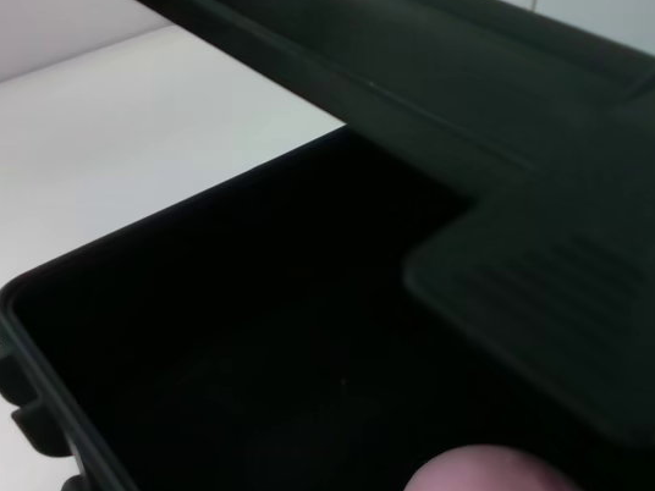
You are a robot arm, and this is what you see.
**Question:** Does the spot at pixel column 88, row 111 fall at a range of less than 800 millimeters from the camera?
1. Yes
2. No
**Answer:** 1.

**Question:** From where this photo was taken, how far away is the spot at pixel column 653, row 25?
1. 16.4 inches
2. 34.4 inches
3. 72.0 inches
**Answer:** 1.

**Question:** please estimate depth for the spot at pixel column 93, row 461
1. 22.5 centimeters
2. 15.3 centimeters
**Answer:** 1.

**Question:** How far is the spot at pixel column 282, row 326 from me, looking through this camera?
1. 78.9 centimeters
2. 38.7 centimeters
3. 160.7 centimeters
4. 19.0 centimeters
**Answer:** 2.

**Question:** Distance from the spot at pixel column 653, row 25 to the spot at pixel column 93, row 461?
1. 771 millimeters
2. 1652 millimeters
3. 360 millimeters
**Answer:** 3.

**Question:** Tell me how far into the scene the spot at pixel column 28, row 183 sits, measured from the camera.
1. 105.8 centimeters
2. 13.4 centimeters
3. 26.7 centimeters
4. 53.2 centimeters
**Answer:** 4.

